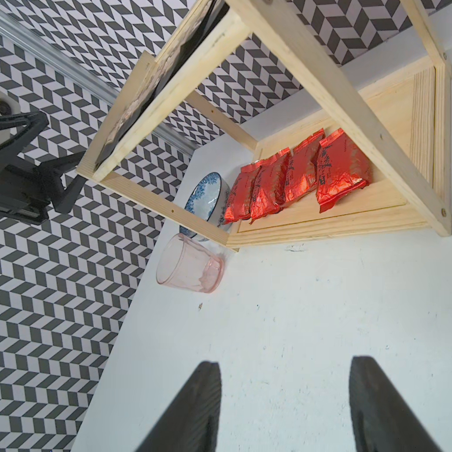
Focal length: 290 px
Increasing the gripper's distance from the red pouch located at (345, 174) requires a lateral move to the left.
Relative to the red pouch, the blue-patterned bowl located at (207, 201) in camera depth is farther.
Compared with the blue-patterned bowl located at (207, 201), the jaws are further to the right in the image.
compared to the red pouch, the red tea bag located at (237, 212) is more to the left in this shot.
